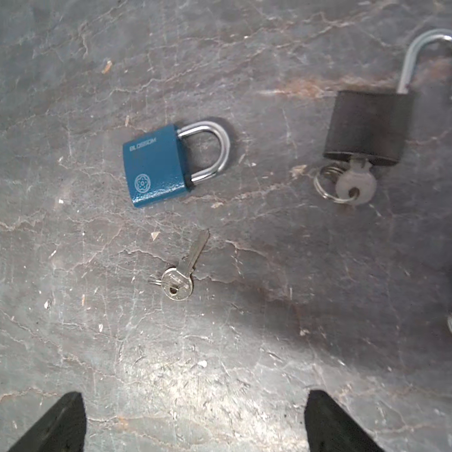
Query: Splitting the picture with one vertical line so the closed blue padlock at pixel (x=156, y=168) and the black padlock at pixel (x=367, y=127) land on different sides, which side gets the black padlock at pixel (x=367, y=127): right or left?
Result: right
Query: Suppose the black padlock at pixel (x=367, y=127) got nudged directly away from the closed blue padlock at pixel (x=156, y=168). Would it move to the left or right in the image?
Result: right
